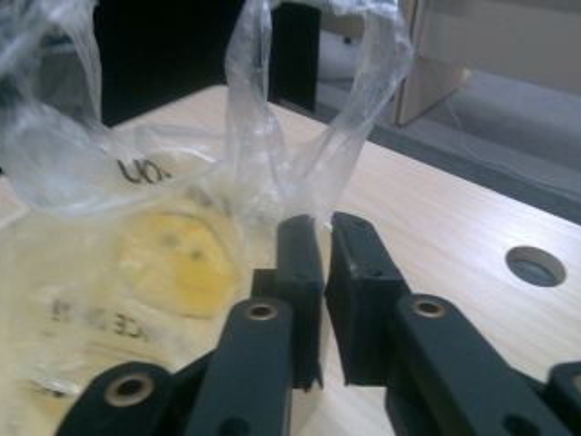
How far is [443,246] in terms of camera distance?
1.257 feet

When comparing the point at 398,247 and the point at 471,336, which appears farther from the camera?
the point at 398,247

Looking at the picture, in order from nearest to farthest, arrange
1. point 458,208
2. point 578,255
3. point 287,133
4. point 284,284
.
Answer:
point 284,284, point 578,255, point 458,208, point 287,133

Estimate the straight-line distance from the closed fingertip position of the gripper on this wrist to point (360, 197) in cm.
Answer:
34.0

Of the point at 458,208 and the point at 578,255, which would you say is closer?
the point at 578,255

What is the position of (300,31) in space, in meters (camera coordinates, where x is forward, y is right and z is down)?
(1.342, 0.034, -0.635)

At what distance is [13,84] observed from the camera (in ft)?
0.583

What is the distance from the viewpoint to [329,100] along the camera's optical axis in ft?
6.684

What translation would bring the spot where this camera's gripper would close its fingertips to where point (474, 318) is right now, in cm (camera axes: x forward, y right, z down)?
(20.9, 14.2, 7.5)

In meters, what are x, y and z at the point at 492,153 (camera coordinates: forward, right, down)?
(1.646, 0.840, -0.268)

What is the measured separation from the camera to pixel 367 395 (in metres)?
0.278

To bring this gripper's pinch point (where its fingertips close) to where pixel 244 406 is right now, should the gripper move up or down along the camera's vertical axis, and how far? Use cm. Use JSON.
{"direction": "down", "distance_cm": 1.7}

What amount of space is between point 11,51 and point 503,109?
214.1 centimetres

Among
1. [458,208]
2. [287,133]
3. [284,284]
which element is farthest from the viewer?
[287,133]

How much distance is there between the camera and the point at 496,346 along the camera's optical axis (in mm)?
303

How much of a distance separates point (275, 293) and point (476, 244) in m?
0.357

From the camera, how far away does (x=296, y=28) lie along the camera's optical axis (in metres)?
1.331

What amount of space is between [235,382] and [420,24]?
69.14 inches

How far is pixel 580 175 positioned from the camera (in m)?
1.533

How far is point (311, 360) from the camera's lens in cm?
7.8

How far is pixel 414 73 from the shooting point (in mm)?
1680

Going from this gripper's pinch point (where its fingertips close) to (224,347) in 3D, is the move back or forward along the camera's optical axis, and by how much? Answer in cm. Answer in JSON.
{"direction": "back", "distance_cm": 5.2}

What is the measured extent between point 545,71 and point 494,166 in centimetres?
37.6

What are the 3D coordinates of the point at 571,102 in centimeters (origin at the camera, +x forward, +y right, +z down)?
(196.8, 139.4, -57.4)

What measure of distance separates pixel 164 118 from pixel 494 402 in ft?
2.003

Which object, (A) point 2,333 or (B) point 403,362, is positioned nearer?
(B) point 403,362

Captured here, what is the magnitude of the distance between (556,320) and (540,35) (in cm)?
135.5
